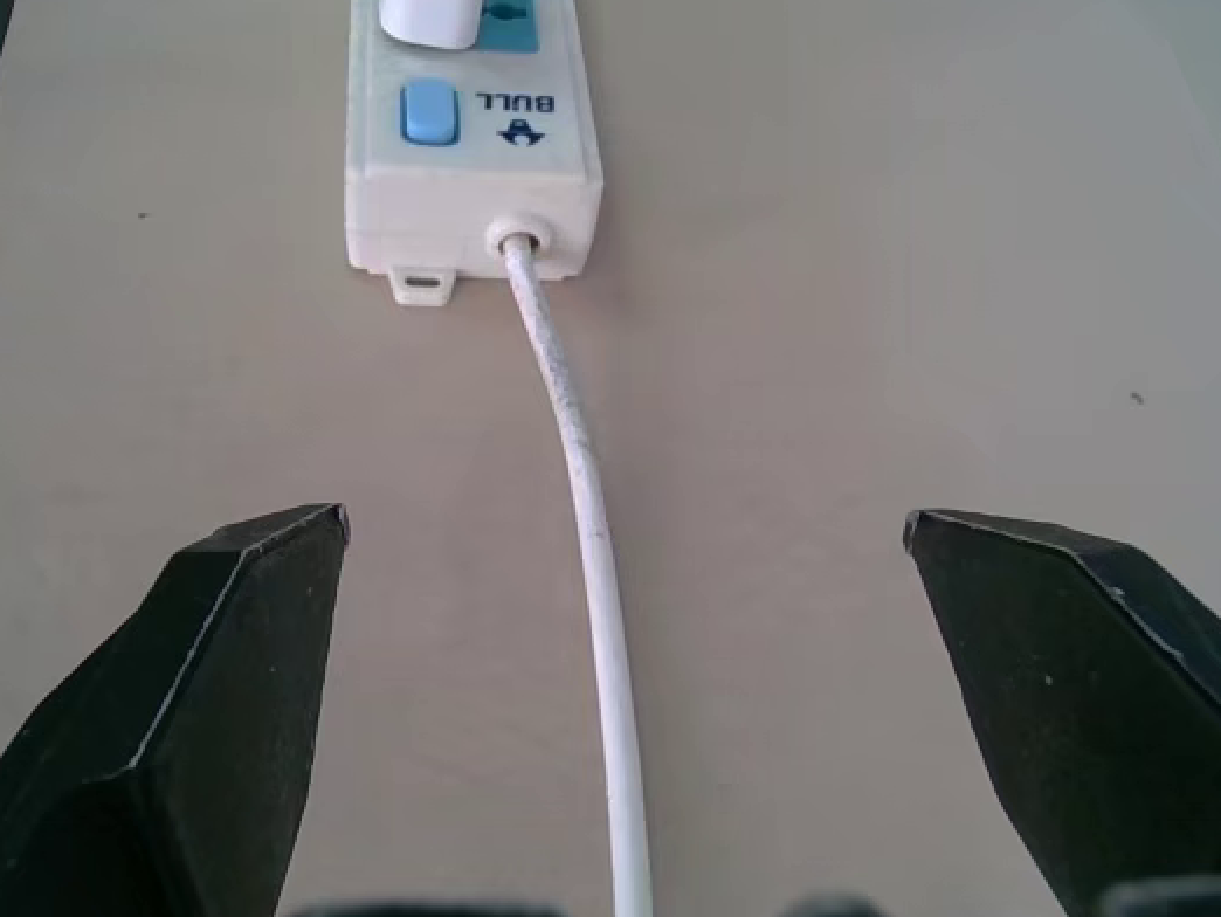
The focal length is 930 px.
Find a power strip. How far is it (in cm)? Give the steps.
Position in the image: (471, 148)
Opposite edges: (349, 95), (588, 95)
Size in the image = 588 - 349 = 239 px
Physical size ~ 5.8 cm
Distance from the camera = focal length * physical size / size in the image = 930 * 5.8 / 239 = 22.6 cm
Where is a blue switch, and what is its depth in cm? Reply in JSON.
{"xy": [431, 101], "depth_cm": 21.1}
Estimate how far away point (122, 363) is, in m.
0.215
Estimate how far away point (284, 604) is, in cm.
8.3
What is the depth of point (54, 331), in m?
0.215
